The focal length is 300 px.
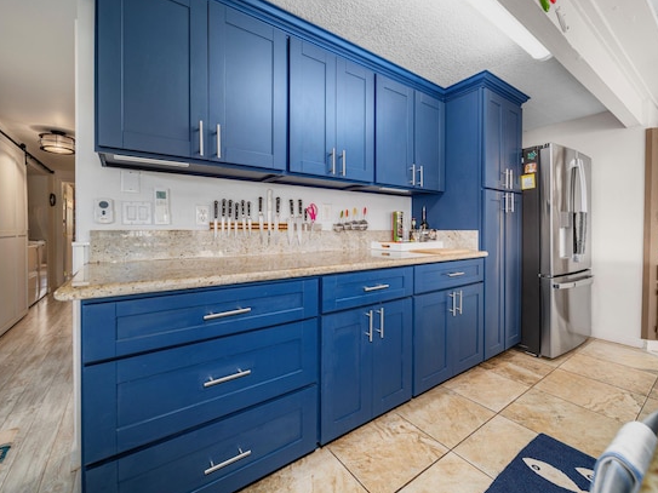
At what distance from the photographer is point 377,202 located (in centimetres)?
267

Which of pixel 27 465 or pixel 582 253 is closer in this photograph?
pixel 27 465

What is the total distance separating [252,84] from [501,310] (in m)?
2.58

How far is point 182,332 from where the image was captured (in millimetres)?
1123

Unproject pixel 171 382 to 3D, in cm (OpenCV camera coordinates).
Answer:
(-58, 50, 111)

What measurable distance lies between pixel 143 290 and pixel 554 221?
119 inches

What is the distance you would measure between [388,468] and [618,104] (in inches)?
126

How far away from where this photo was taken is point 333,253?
2.21 metres

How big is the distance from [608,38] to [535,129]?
1.78 meters

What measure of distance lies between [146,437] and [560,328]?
312cm

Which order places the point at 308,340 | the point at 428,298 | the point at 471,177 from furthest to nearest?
the point at 471,177
the point at 428,298
the point at 308,340

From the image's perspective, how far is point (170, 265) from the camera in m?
1.50

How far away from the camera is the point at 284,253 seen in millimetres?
2085

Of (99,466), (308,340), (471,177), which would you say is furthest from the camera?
(471,177)

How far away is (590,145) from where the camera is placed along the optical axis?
10.5 feet

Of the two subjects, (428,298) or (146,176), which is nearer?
(146,176)

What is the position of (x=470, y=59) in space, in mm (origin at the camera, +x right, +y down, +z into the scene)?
(1044, -1373, 2185)

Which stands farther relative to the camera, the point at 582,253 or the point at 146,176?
the point at 582,253

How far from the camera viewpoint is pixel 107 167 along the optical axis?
1566 mm

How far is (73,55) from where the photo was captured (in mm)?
2365

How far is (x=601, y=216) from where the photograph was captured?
10.3ft

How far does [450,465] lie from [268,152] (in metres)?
1.89

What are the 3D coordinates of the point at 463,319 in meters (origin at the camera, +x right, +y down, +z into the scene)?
(1.01, 0.54, 2.23)
